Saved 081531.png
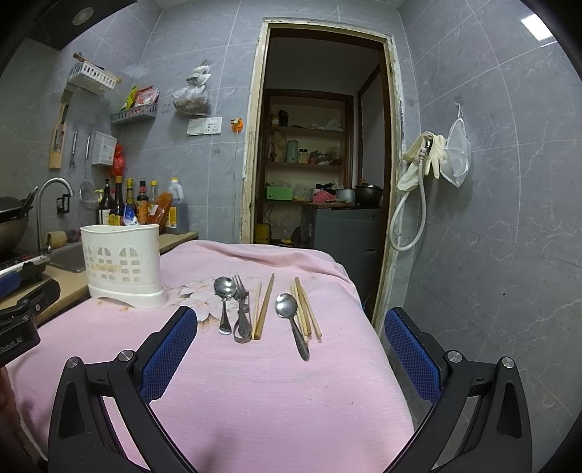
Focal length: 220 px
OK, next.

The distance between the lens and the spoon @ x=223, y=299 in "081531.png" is 36.7 cm.
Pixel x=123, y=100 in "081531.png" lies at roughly 79.0 cm from the camera.
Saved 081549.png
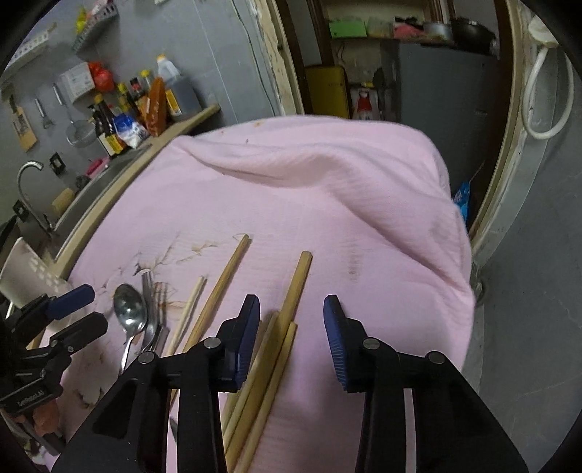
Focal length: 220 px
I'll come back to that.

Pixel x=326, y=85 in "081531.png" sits 191.7 cm from the camera.
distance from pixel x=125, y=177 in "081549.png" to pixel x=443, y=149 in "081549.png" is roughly 120.7 cm
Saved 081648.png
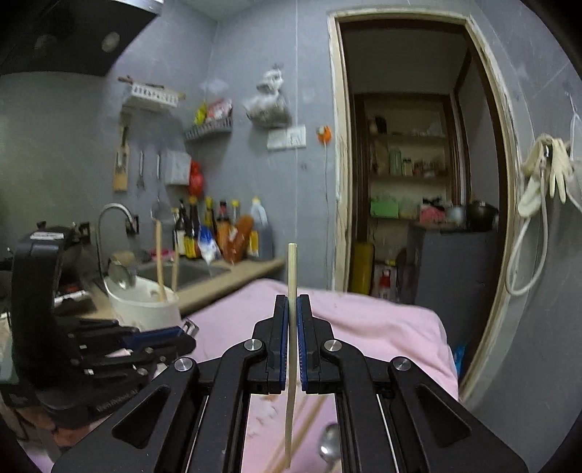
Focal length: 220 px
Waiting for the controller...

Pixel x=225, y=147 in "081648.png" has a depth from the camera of 99.6 cm.
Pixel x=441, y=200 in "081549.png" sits 13.4 cm from the camera.
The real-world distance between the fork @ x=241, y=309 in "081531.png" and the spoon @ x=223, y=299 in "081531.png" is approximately 5.2 cm.
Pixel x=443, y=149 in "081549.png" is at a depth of 79.1 cm.
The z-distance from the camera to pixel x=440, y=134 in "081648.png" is 151.7 cm.
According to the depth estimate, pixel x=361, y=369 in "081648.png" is 6.4 cm from the camera.
